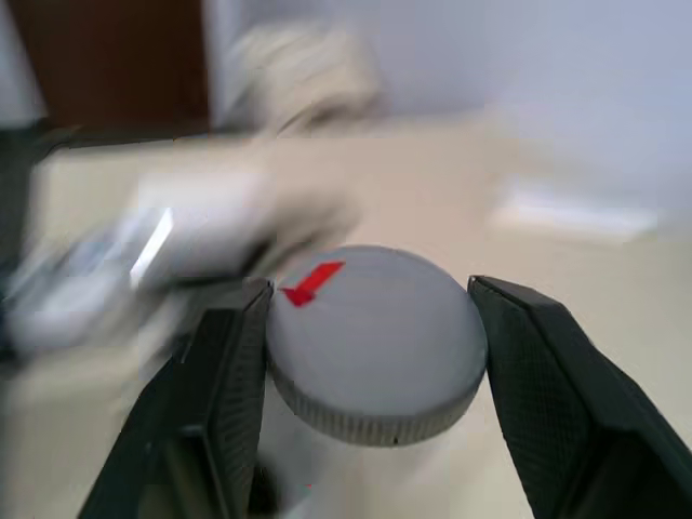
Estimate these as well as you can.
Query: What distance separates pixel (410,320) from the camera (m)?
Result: 0.094 m.
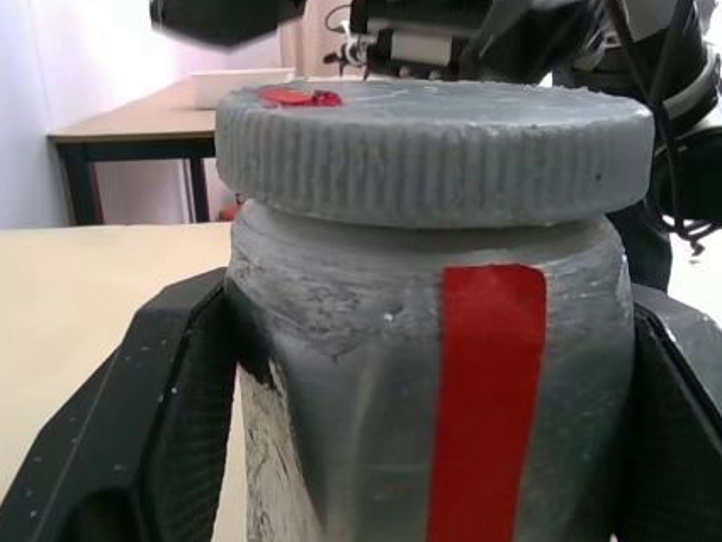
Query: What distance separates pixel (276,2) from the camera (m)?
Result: 0.189 m.
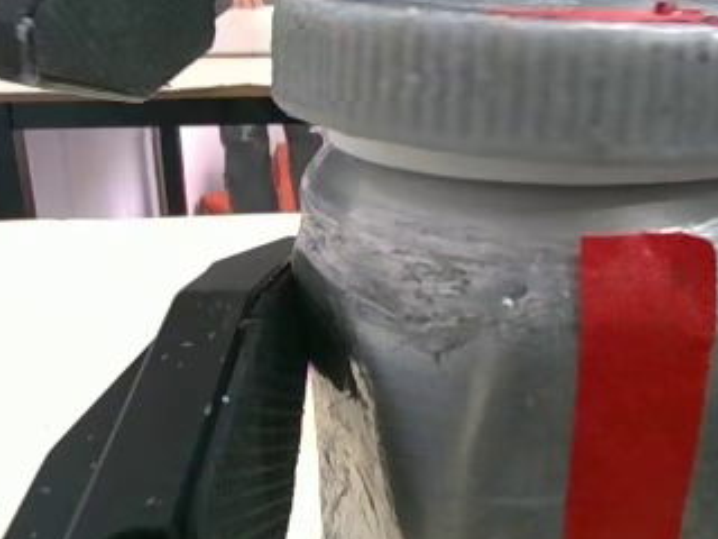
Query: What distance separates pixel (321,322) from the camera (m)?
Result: 0.083 m.
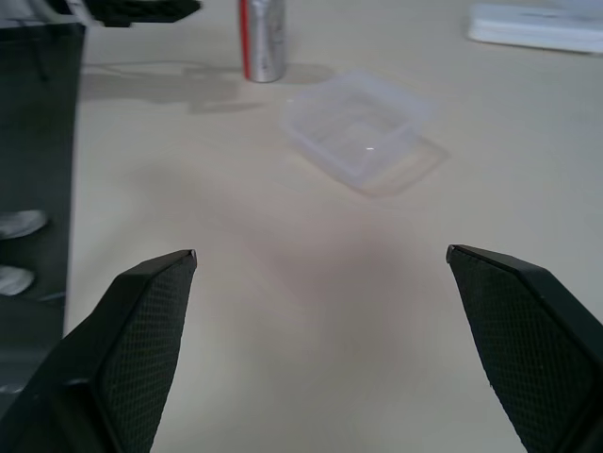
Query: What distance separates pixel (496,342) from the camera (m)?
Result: 0.079 m.
